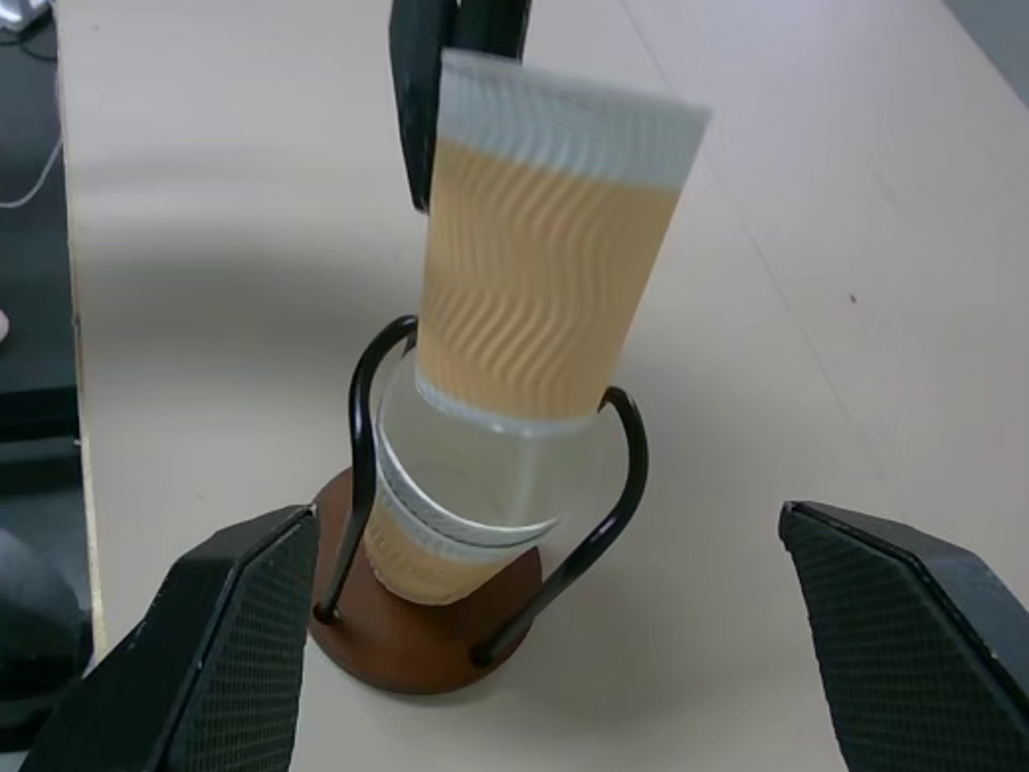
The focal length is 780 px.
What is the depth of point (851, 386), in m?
0.464
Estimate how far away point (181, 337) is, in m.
0.360
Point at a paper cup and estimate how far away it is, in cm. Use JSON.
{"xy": [561, 171], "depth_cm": 16.9}
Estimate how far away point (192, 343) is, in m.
0.360
